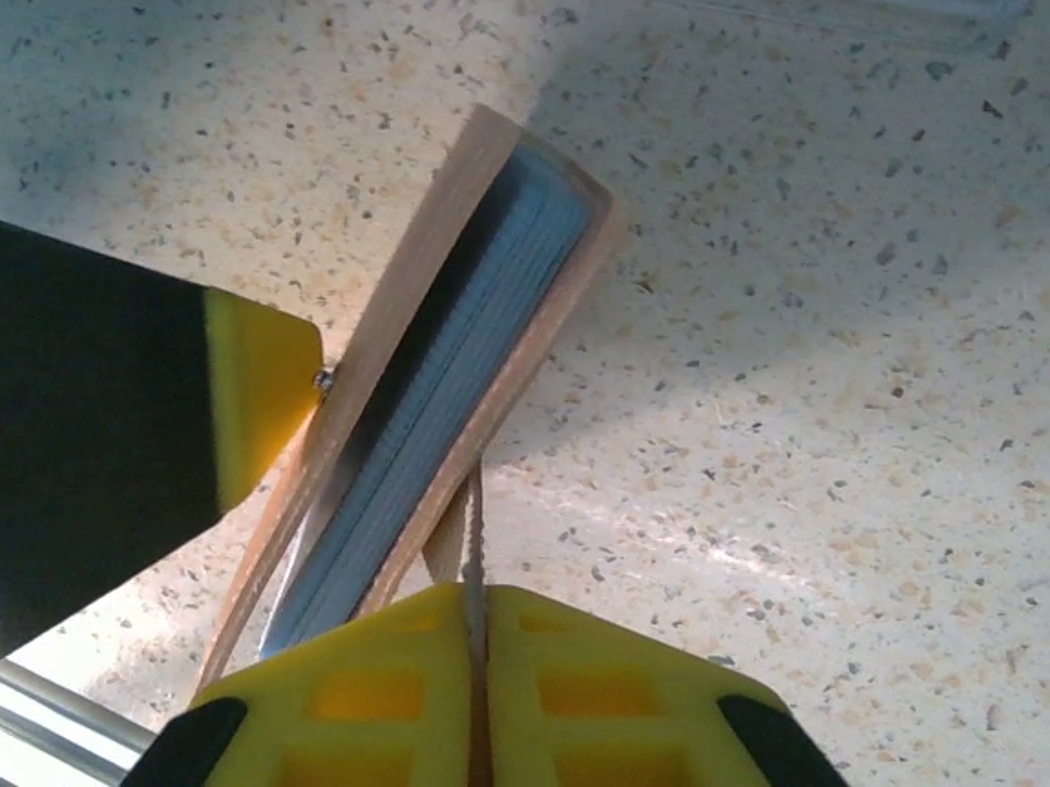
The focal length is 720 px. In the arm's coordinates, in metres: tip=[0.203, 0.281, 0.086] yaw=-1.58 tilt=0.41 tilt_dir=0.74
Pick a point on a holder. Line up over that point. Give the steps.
Holder: pixel (448, 386)
Where the gripper would land: (570, 454)
Gap right in the image ≈ -0.004 m
Gap up in the image ≈ 0.031 m
Image right, in the arm's axes = (cos(yaw), sin(yaw)) = (cos(-1.58), sin(-1.58)) = (-0.009, -1.000)
Image up, in the arm's axes = (-sin(yaw), cos(yaw)) = (1.000, -0.009)
Move = gap right × image right + gap up × image up = -0.004 × (-0.009, -1.000) + 0.031 × (1.000, -0.009) = (0.031, 0.004) m
Goal = tip + move = (0.203, 0.281) + (0.031, 0.004) = (0.234, 0.285) m
Length of the move = √(0.031² + 0.004²) = 0.031 m
Lined up before the move (within 0.02 m)? 0.031 ≥ 0.02, so no
